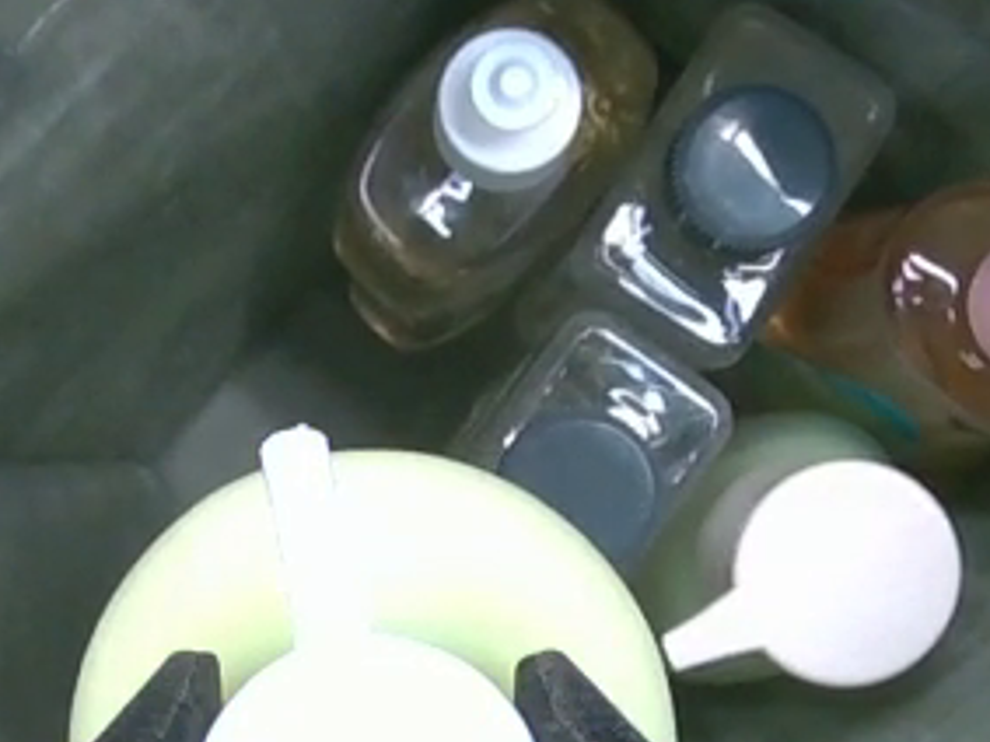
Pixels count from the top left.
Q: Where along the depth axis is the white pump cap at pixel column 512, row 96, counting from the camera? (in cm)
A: 27.9
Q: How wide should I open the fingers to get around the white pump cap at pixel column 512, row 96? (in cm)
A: 3.0
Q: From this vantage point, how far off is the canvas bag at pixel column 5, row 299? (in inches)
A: 10.1
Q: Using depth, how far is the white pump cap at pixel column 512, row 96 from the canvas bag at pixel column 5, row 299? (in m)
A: 0.109
